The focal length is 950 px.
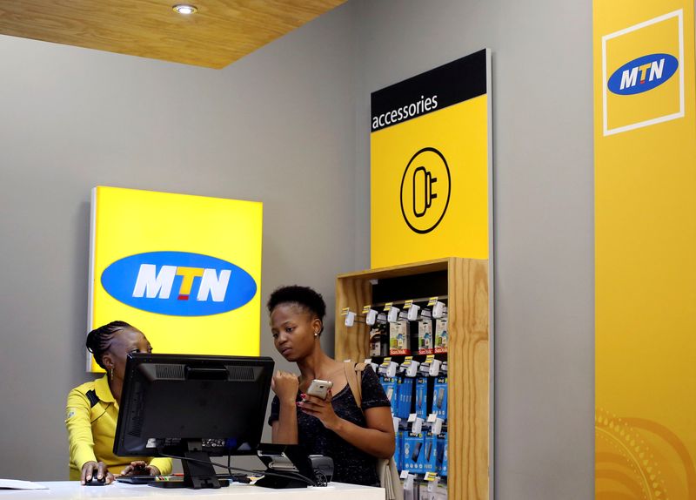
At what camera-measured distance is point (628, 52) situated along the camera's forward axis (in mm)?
4535

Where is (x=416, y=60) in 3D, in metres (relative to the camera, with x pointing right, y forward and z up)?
(0.44, 6.12, 1.22)

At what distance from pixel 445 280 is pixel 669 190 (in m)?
1.59

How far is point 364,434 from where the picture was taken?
3.54 m

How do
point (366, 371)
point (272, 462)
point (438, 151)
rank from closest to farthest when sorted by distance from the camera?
1. point (272, 462)
2. point (366, 371)
3. point (438, 151)

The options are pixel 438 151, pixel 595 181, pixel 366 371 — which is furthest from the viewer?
pixel 438 151

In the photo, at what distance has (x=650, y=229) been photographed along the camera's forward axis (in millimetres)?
4348

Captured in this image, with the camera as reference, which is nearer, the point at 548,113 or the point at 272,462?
the point at 272,462

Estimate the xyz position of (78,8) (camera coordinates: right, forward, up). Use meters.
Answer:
(-1.12, 3.96, 1.00)

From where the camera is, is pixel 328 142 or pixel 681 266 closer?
pixel 681 266

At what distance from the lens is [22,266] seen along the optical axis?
530cm

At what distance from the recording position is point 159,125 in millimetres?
5848

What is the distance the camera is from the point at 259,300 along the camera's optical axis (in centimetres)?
584

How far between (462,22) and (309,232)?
1.69m

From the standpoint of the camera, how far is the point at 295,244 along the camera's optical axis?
20.7 ft

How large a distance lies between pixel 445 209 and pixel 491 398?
45.5 inches

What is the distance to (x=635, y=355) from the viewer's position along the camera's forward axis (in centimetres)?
436

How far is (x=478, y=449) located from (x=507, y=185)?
1439 millimetres

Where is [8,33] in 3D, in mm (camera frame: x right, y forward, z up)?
(-1534, 4305, 976)

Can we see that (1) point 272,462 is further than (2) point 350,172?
No

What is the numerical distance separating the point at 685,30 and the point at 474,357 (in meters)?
1.97

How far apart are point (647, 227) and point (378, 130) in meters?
2.36

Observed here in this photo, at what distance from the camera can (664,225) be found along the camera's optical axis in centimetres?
429
